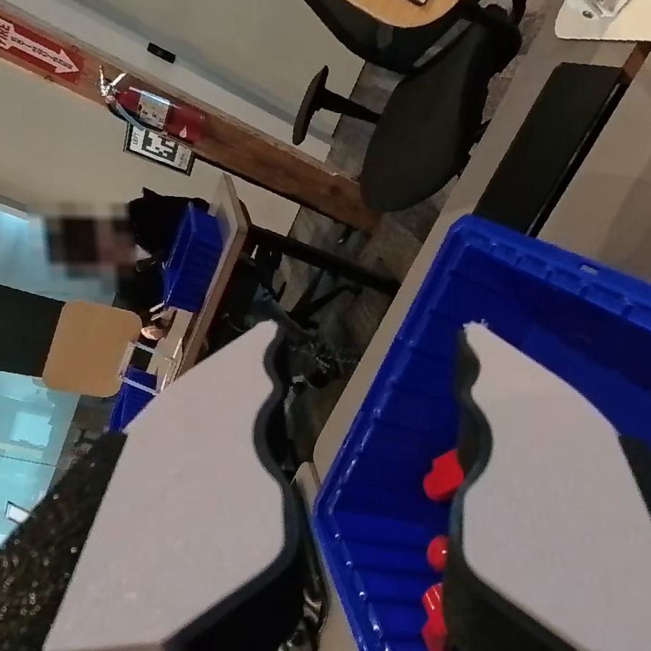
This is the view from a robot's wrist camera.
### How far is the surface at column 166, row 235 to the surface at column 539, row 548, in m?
2.41

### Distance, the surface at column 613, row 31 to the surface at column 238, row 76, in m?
3.51

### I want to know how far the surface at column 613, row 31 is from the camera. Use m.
0.48

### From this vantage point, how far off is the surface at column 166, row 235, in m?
2.36

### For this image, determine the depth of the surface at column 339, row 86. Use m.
3.80

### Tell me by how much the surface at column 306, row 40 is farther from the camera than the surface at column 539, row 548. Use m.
3.58

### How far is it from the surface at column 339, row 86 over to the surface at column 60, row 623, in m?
4.05

